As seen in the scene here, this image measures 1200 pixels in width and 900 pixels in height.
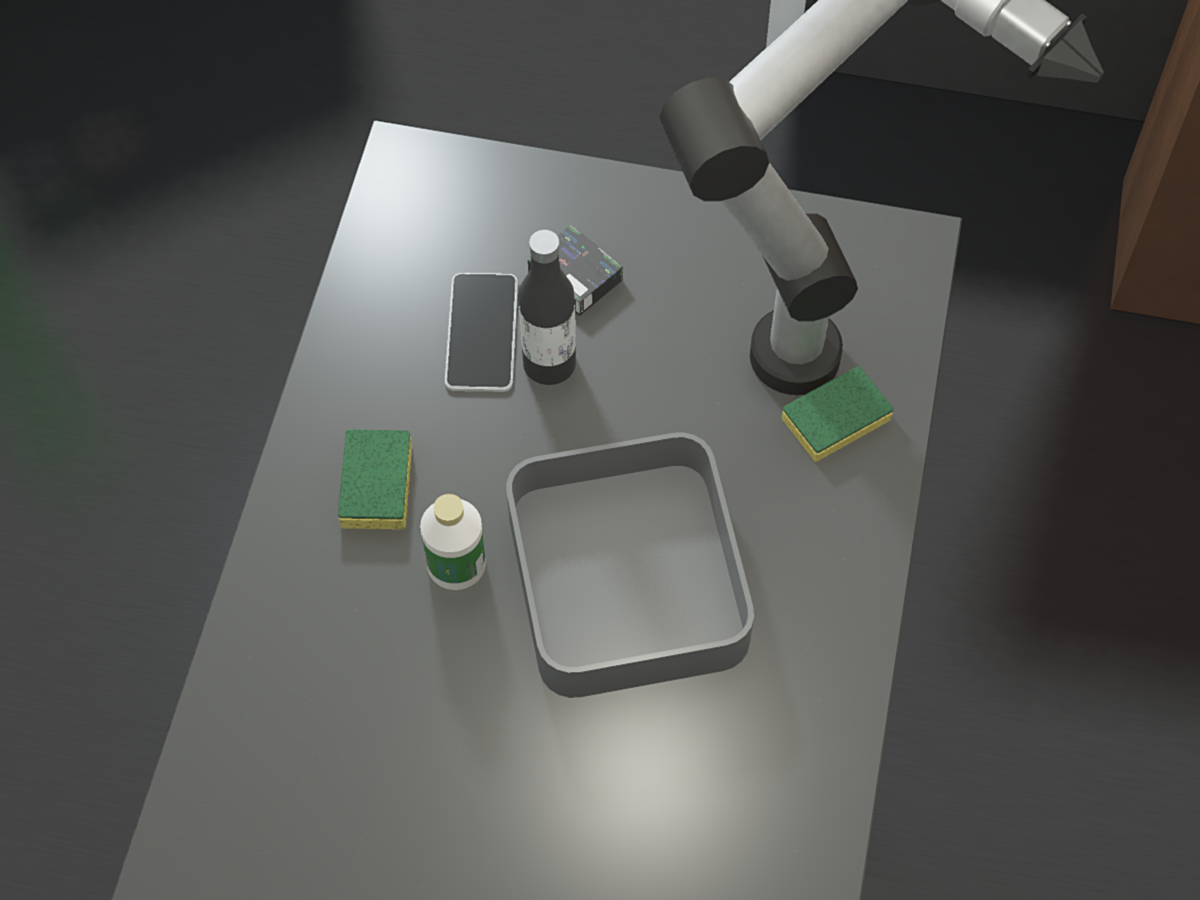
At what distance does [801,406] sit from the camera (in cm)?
221.5

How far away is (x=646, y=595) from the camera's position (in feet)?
6.970

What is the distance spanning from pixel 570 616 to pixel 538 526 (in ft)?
0.368

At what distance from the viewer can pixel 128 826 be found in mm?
2849

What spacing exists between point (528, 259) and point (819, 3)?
504 mm

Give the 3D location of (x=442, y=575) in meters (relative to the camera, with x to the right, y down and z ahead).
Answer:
(-0.165, 0.131, 2.107)

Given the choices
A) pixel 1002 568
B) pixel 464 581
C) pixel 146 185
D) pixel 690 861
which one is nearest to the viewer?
pixel 690 861

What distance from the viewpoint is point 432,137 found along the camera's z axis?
2.433 metres

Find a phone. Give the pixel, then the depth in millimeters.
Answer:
(481, 332), 2283 millimeters

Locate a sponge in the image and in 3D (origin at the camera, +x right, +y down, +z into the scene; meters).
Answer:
[837, 413], at (0.260, -0.040, 2.210)

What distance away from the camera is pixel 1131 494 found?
311.2 cm

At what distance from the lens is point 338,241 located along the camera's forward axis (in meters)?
2.357

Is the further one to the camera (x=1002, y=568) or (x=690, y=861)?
(x=1002, y=568)

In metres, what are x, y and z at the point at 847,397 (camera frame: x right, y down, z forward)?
(0.272, -0.058, 2.220)

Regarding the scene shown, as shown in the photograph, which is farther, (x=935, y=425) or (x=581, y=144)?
(x=581, y=144)

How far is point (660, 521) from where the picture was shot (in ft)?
7.114

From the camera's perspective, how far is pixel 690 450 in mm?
2169

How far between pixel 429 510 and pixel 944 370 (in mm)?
1377

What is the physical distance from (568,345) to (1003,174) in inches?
57.26
